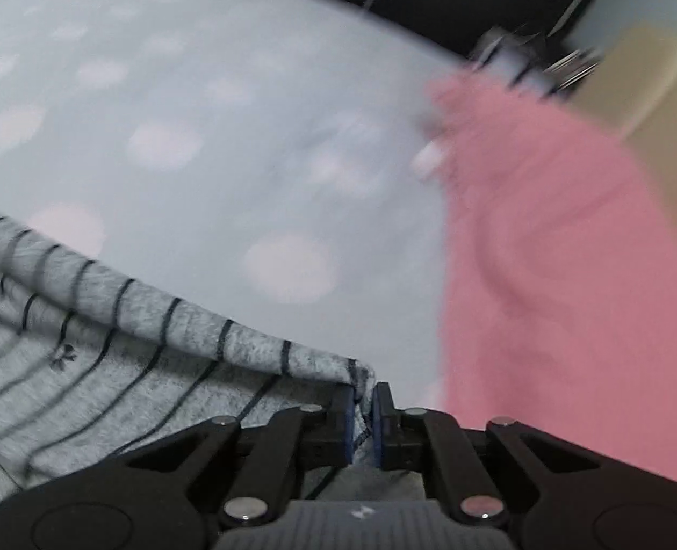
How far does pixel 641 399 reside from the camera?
0.803 feet

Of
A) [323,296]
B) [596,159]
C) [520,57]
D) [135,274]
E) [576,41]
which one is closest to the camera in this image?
[135,274]

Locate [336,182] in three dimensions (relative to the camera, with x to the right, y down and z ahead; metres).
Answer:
(-0.003, -0.098, 0.419)

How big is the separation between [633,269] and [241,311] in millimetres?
357

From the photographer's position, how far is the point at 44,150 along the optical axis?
0.970ft

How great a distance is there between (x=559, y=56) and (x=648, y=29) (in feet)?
1.635

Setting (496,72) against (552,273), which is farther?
(496,72)

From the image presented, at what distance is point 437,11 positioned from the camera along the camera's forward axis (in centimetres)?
158.5

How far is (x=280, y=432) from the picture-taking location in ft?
0.278

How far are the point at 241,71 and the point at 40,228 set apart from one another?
371 mm

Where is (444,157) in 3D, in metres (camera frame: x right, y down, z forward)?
(0.145, -0.166, 0.534)

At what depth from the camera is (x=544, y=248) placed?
0.343 metres

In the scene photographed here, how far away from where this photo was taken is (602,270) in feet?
1.038

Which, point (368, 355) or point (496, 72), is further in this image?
point (496, 72)

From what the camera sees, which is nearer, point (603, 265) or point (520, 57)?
point (603, 265)

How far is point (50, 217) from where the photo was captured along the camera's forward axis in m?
0.260

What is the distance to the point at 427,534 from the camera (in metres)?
0.048

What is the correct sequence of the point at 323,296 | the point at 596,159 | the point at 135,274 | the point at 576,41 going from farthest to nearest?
the point at 576,41
the point at 596,159
the point at 323,296
the point at 135,274

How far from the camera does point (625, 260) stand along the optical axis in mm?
322

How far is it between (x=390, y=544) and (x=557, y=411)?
0.259 m

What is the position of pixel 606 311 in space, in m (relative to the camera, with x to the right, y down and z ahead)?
(0.230, 0.029, 0.291)

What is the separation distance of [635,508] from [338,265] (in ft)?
1.010
